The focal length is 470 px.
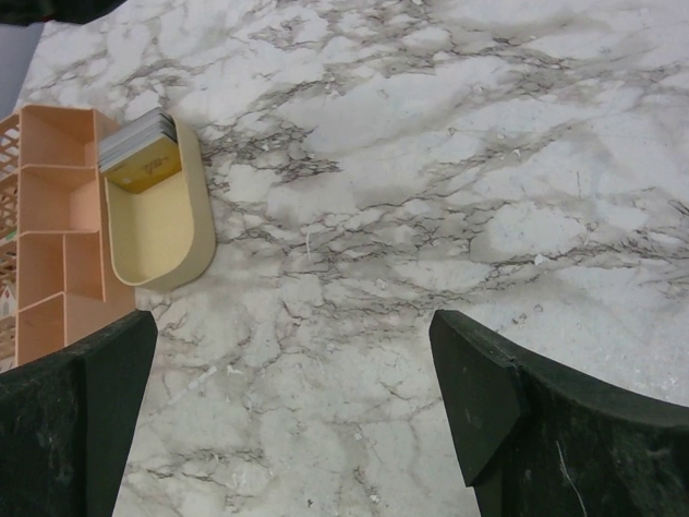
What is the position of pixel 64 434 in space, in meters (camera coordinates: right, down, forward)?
(-0.055, 0.035, 0.089)

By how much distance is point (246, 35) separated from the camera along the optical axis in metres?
0.534

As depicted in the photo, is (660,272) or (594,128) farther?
(594,128)

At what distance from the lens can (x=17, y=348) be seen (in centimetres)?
40.6

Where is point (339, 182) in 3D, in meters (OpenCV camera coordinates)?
(-0.005, -0.070, 0.440)

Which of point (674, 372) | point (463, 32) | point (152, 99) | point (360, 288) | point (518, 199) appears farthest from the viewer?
point (152, 99)

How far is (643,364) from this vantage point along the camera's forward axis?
0.322 metres

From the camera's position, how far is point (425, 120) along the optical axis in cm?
42.7

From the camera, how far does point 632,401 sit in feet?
0.261

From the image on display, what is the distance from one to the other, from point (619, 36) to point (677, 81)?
5.8cm

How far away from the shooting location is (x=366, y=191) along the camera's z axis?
0.428 m

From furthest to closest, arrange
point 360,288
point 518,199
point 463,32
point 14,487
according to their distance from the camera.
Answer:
1. point 463,32
2. point 360,288
3. point 518,199
4. point 14,487

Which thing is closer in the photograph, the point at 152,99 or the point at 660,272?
the point at 660,272

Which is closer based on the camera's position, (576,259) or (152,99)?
(576,259)

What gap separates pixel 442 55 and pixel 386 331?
257mm

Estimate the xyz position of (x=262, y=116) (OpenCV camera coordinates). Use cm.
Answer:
(-8.7, -15.0, 49.4)

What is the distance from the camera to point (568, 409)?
0.246 ft

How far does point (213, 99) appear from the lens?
52.6 cm

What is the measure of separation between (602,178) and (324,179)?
0.228 meters

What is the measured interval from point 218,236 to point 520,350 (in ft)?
1.323

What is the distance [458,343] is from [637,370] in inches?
10.34

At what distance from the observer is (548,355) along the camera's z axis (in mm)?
343

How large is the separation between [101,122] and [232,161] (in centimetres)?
18.4
